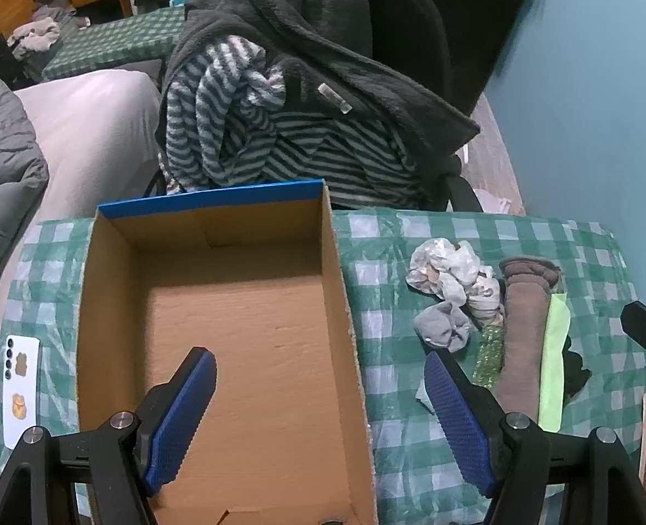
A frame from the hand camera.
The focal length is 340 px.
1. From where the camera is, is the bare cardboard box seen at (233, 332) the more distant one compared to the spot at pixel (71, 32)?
no
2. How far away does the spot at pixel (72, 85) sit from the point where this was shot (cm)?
The spot at pixel (72, 85) sits about 87.2 cm away.
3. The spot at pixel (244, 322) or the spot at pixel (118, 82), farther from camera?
It would be the spot at pixel (118, 82).
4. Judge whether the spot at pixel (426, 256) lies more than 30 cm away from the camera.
yes
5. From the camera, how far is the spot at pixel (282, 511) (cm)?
I'd estimate 27.1 cm.
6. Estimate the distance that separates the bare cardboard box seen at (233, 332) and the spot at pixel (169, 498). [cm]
20.3 cm
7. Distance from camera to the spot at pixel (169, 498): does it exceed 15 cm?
yes
